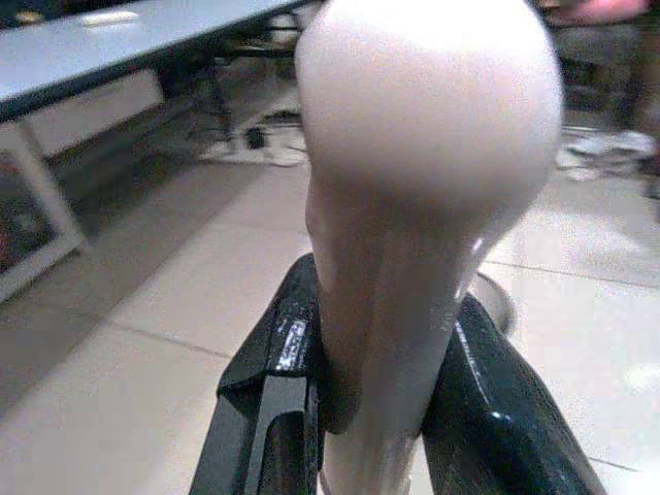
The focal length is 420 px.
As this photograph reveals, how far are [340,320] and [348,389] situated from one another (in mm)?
14

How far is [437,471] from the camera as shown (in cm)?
6.5

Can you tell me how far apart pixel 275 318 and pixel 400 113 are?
0.118 ft

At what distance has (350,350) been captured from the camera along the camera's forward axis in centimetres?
6.0

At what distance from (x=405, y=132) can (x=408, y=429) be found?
0.157 ft

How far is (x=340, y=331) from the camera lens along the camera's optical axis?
0.060m

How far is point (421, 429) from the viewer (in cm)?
7.2

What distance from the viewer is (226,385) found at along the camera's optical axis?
0.202 feet

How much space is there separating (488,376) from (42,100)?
2.368 feet

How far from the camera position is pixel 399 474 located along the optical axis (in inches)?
3.23

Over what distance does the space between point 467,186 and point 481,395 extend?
28mm

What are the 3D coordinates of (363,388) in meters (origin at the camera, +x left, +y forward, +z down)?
(-0.005, 0.064, 0.021)

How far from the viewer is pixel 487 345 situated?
62 millimetres

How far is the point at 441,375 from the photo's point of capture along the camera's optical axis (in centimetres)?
6.4

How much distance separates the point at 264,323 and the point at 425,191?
3.3cm

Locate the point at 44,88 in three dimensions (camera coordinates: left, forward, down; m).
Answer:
(0.408, 0.592, -0.227)

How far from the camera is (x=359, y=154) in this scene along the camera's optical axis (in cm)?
5.6

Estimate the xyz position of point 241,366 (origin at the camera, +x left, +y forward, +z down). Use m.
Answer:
(0.014, 0.063, 0.018)
